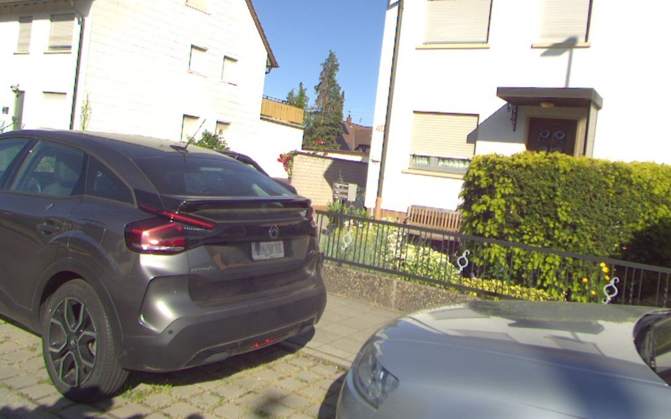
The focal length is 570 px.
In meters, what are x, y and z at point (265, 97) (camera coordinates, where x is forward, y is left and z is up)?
(27.07, 3.26, 5.11)

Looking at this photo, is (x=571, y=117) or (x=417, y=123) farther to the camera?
(x=417, y=123)

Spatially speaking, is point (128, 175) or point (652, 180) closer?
point (128, 175)

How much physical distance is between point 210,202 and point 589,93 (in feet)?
27.4

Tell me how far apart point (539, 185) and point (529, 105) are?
5.25m

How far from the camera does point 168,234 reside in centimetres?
325

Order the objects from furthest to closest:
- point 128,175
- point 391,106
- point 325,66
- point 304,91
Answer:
point 304,91
point 325,66
point 391,106
point 128,175

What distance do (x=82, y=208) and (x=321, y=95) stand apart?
148ft

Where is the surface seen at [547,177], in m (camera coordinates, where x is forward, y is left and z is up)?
(6.47, -2.43, 0.36)

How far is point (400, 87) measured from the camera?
12919 millimetres

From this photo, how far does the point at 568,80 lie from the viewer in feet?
35.7

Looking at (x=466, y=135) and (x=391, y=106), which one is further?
(x=391, y=106)

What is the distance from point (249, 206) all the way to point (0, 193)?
179 cm

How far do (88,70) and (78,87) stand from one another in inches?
26.4

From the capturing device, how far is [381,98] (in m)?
13.2

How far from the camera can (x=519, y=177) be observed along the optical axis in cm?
665

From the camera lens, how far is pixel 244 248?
12.0 feet

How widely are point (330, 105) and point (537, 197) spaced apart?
4164cm

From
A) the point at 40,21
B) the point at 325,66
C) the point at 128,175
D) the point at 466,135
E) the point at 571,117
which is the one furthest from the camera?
the point at 325,66

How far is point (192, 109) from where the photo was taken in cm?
2341

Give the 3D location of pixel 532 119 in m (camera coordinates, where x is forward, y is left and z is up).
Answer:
(11.41, -3.98, 1.75)

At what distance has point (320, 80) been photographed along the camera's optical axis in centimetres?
4704

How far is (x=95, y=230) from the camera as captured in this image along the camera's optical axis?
3323mm
